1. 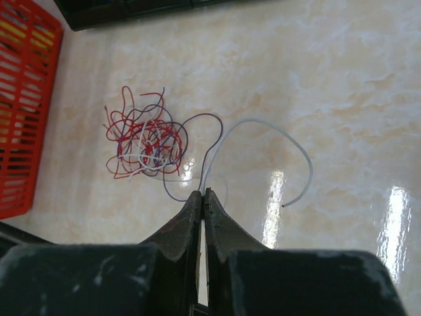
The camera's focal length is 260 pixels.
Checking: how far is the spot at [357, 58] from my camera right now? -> approx. 288 millimeters
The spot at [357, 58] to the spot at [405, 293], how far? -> approx. 251 millimeters
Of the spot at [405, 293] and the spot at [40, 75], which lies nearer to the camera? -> the spot at [405, 293]
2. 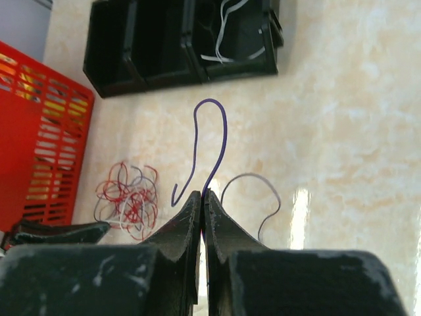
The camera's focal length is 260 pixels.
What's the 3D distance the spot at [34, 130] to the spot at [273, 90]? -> approx. 435 millimeters
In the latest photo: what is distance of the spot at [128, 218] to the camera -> approx. 492 millimeters
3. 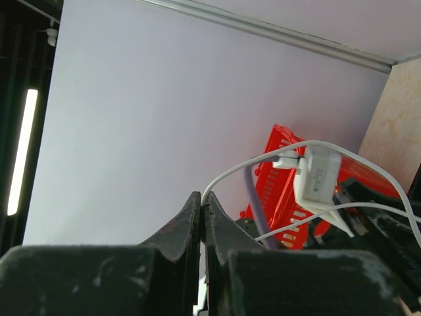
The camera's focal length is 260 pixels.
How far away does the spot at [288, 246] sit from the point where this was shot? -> approx. 476 millimeters
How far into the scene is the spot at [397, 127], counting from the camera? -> approx. 571 millimeters
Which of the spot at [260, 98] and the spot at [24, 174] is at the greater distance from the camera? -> the spot at [24, 174]
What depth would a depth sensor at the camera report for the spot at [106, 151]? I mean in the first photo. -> approx. 432 millimeters
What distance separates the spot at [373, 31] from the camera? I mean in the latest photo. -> approx. 556 millimeters
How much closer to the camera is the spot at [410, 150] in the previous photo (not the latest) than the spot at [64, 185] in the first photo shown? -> 181 millimeters
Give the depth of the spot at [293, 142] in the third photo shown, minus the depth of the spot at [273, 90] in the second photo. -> 108 millimeters
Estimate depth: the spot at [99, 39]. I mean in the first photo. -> approx. 461 millimeters
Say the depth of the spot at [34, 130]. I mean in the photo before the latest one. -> approx. 477 millimeters
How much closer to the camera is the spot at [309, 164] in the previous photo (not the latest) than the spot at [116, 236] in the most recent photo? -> 520 millimeters
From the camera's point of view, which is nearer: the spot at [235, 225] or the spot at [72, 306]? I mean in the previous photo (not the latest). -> the spot at [72, 306]
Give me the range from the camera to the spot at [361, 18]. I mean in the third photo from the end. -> approx. 290 millimeters
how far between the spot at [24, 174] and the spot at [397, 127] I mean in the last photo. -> approx. 2636 millimeters
